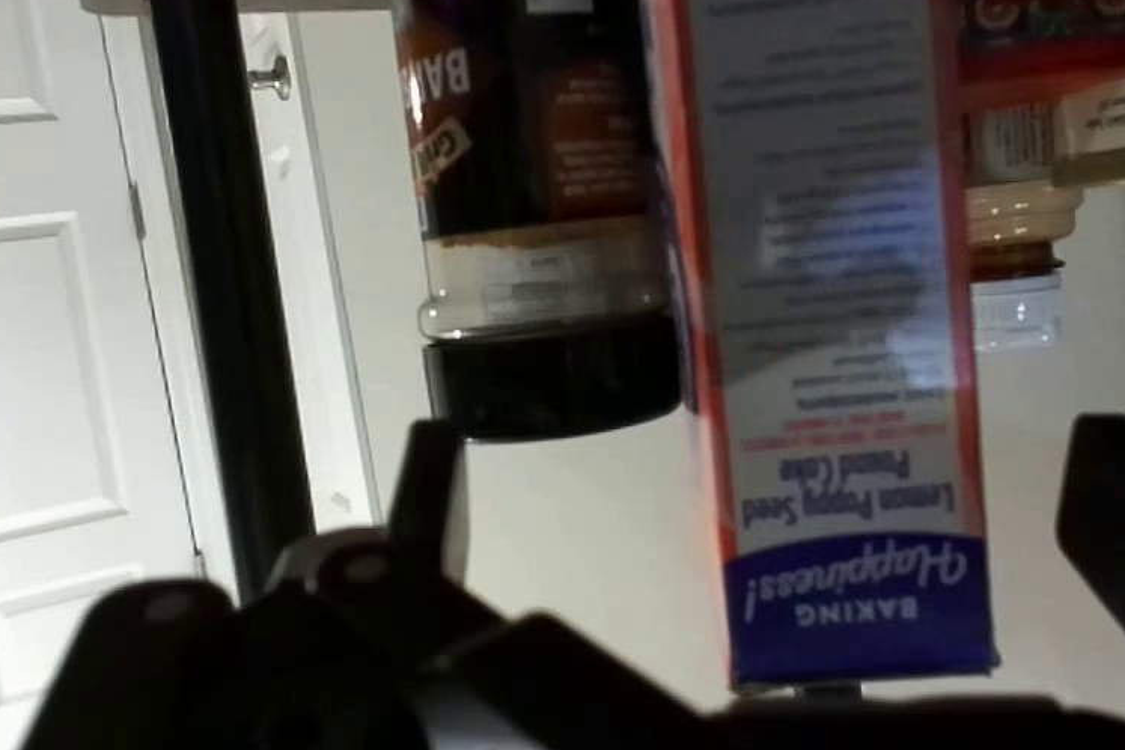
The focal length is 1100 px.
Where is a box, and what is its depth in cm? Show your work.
Location: (797, 2)
Edge pixels: (677, 253), (963, 227)
Size in pixels = √((963 − 677)² + (253 − 227)²) = 287 px
Physical size ≈ 3.9 cm
Distance from the camera = focal length × physical size ÷ size in pixels = 1100 × 3.9 ÷ 287 = 14.9 cm
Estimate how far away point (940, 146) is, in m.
0.150
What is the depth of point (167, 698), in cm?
9.5
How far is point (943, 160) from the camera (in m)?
0.151
